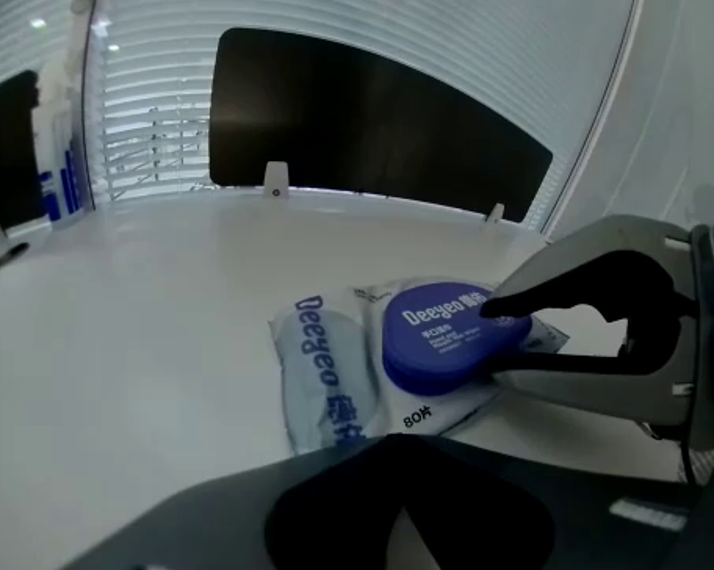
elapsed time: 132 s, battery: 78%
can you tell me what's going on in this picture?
a grey and black gripper is at the blue lid of a deeyeo wipes pack on a white table, with a dark panel and window blinds behind it.
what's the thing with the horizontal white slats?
it's a set of window blinds.
nearer the camera? the round blue lid seen at column 440, row 340 or pixel column 260, row 169
round blue lid seen at column 440, row 340
distance from camera to pixel column 562, row 229 in cm? Just the number.
68.3
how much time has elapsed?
132 s
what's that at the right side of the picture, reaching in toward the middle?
a grey and black gripper
